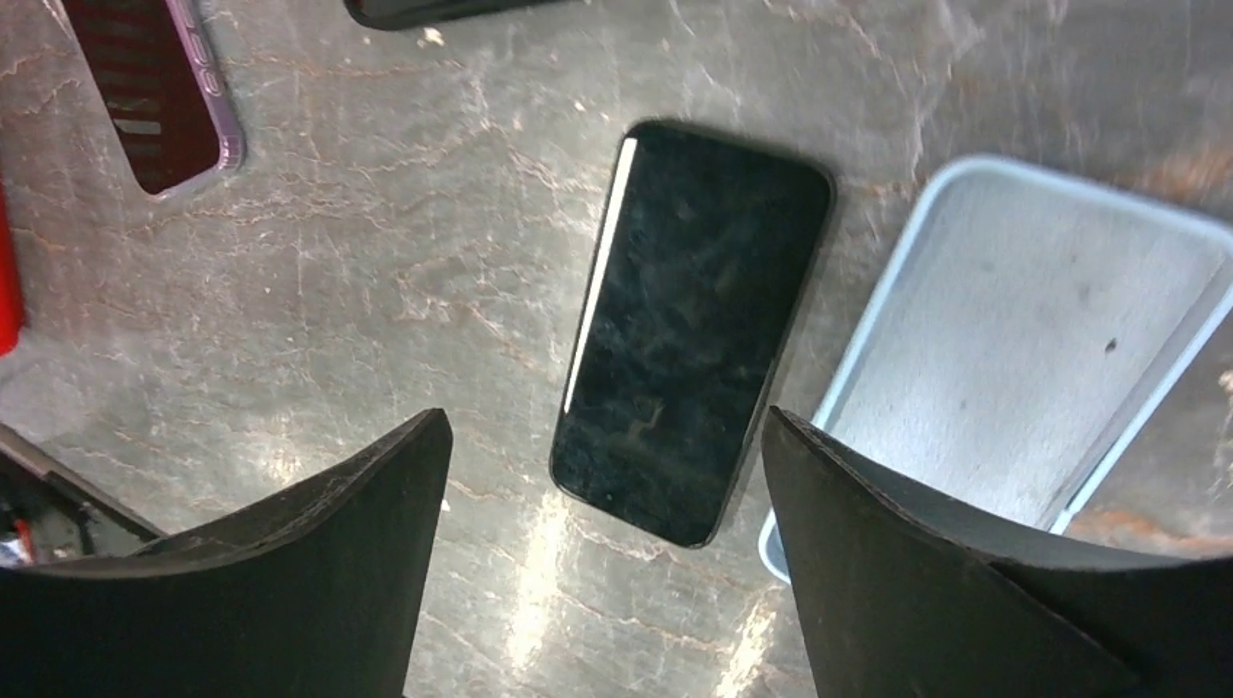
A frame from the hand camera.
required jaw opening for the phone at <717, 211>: 70 millimetres
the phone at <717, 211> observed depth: 199 millimetres
